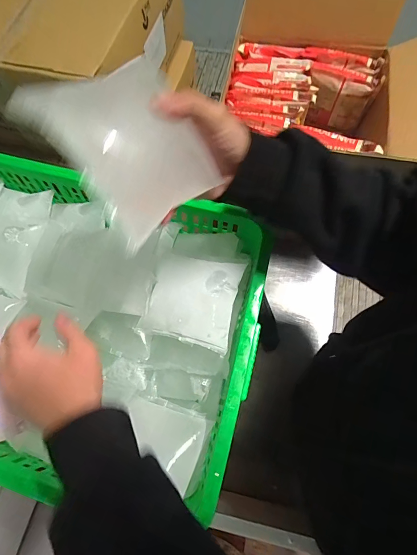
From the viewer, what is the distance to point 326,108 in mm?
819

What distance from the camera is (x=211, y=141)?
0.277 m

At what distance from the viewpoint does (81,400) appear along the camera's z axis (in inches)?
11.27

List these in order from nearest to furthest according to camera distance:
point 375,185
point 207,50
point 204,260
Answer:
point 375,185, point 204,260, point 207,50

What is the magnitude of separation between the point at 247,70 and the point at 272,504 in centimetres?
92.2

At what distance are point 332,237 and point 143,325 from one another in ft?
0.894

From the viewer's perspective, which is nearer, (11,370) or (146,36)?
(11,370)

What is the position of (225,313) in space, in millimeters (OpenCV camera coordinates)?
(23, 48, 430)

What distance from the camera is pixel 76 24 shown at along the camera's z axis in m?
0.562

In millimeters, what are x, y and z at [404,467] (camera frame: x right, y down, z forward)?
(355, 346, 600)

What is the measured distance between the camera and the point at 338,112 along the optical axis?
81.6cm

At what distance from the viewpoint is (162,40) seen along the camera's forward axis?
612 mm

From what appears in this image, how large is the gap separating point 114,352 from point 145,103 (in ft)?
1.155

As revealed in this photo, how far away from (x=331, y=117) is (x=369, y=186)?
0.613 meters

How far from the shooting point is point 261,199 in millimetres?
336

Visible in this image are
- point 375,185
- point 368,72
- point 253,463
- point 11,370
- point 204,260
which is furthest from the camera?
point 368,72

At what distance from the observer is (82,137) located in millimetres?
231

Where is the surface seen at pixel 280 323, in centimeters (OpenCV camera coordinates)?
(16.2, 10.5, 73.3)

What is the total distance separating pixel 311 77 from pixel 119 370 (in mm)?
747

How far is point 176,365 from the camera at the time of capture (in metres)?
0.462

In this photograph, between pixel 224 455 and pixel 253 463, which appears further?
pixel 253 463

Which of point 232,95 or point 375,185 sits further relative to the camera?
point 232,95

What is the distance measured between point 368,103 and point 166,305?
0.705 metres
